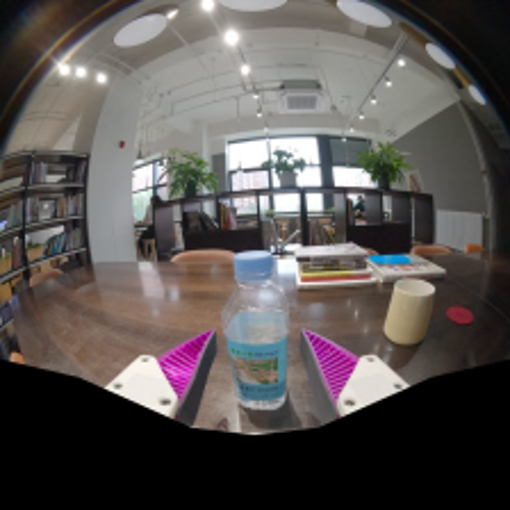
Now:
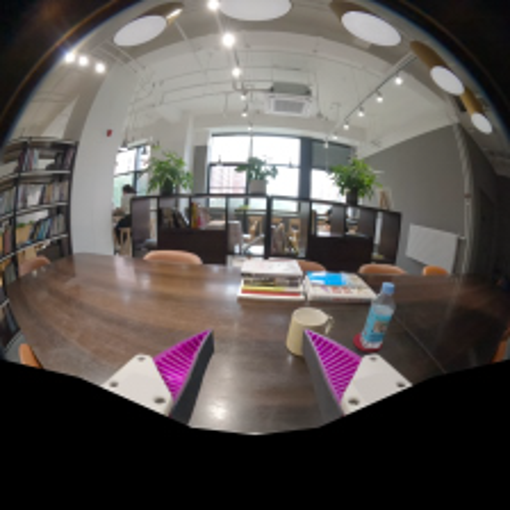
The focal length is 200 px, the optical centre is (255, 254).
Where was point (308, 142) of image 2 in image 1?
[325, 139]
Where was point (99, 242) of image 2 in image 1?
[120, 254]
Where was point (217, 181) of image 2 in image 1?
[239, 187]
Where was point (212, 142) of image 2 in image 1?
[229, 150]
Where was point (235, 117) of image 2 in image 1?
[249, 121]
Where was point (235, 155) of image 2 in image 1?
[254, 161]
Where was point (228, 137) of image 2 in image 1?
[245, 143]
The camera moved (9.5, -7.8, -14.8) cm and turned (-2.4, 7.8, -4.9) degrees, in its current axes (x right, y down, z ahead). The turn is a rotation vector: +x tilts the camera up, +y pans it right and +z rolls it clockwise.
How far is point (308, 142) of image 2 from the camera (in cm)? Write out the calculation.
In image 1: (325, 139)
Lens distortion: too large to triangulate
Depth ≈ 562.1 cm
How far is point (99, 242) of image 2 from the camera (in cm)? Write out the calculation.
In image 1: (120, 254)
Lens distortion: too large to triangulate
Depth ≈ 236.7 cm
